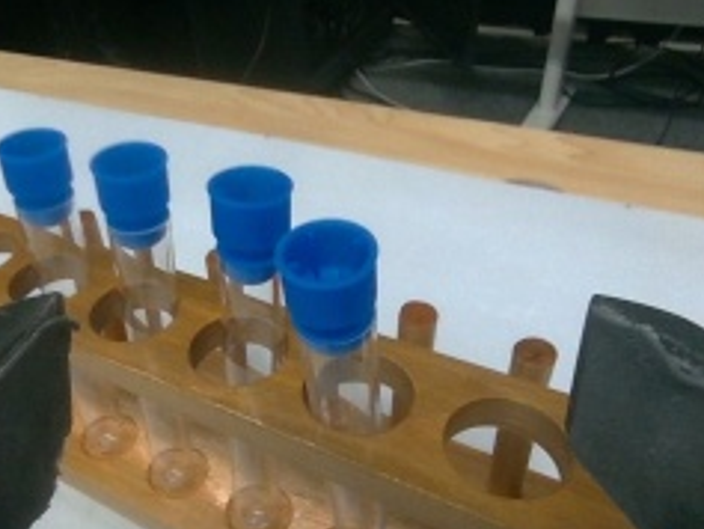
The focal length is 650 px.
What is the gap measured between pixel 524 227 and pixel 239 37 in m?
1.393

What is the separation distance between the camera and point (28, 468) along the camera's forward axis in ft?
0.237

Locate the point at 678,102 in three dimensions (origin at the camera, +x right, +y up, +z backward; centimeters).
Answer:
(80.8, 40.3, -177.8)

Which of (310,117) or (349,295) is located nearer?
(349,295)

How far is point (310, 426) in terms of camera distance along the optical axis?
127 millimetres

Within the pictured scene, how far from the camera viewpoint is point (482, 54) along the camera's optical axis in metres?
2.084

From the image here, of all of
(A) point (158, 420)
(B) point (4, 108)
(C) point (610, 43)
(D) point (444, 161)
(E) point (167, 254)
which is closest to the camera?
(E) point (167, 254)

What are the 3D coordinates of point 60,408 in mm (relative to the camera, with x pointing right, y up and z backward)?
(-40, -20, -83)

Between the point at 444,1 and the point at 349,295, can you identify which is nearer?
the point at 349,295

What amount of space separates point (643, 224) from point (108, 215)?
260 millimetres

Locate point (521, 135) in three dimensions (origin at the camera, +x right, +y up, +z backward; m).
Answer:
(0.104, 0.081, -0.430)

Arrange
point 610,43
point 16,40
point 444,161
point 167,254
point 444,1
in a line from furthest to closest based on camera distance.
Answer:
point 610,43, point 444,1, point 16,40, point 444,161, point 167,254

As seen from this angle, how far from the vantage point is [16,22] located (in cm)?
143.3

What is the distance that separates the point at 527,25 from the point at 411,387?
86.48 inches

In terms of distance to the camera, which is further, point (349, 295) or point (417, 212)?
point (417, 212)

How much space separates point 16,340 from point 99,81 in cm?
51.5

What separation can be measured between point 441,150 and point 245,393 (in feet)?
1.022

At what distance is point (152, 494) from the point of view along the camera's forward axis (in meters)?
0.191

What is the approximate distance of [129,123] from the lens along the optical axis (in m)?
0.423

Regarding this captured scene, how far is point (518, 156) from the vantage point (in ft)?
1.347

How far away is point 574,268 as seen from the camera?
29.5 centimetres

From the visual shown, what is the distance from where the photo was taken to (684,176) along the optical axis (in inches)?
15.17

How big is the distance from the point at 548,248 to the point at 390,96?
65.07 inches
